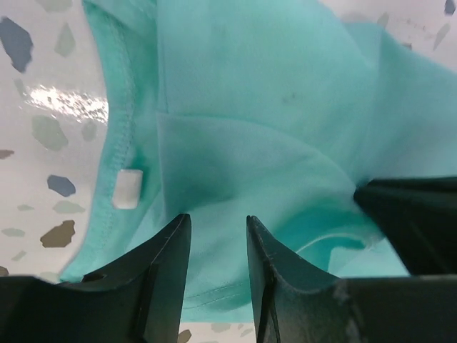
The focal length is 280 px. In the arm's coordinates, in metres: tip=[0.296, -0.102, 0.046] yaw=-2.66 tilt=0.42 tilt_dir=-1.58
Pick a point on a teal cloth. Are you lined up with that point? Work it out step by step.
Teal cloth: at (255, 107)
Going straight down, the gripper lands at: (211, 198)
Gap right in the picture ≈ 0.027 m
Gap up in the picture ≈ 0.052 m
Picture right, in the arm's axes = (cos(yaw), sin(yaw)) = (cos(-2.66), sin(-2.66)) = (-0.886, -0.463)
Picture up, in the arm's axes = (-sin(yaw), cos(yaw)) = (0.463, -0.886)
Move = gap right × picture right + gap up × picture up = 0.027 × (-0.886, -0.463) + 0.052 × (0.463, -0.886) = (0.000, -0.059) m
Goal = tip + move = (0.296, -0.102) + (0.000, -0.059) = (0.296, -0.161) m
Distance to move = √(0.000² + (-0.059)²) = 0.059 m
Lined up (within 0.02 m)? 0.059 ≥ 0.02, so no
